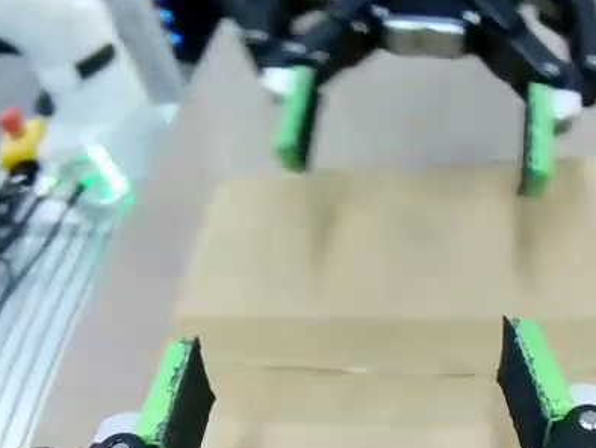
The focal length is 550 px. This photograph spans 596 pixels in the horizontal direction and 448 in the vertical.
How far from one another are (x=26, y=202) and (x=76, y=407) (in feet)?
1.512

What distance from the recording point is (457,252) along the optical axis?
0.242m

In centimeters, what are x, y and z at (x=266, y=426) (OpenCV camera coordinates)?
(-1.3, 7.9, 20.5)

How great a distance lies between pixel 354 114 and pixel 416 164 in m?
0.087

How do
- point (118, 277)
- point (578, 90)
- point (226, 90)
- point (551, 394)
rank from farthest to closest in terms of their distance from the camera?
1. point (226, 90)
2. point (118, 277)
3. point (578, 90)
4. point (551, 394)

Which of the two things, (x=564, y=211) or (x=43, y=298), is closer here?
(x=564, y=211)

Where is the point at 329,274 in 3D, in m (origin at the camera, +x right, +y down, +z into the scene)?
(0.014, 0.023, 0.248)

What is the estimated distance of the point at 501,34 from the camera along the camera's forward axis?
193mm

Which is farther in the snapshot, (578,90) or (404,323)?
(404,323)

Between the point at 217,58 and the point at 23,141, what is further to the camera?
the point at 23,141

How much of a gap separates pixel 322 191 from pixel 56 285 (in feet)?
1.515

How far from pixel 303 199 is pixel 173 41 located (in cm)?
189.6

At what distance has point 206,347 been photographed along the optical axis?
0.769 ft

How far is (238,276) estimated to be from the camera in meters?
0.258

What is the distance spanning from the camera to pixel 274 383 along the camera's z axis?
21.7 centimetres

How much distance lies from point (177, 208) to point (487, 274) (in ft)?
0.951

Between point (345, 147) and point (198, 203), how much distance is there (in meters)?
0.132

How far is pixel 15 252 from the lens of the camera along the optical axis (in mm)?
662

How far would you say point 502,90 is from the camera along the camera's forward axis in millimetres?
479

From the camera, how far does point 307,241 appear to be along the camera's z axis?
265mm

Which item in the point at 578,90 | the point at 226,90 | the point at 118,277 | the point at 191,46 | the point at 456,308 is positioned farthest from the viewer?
the point at 191,46

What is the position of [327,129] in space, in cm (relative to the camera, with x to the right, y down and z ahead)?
(2.6, -8.4, 48.4)

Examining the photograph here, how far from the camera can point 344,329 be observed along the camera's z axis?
0.228m
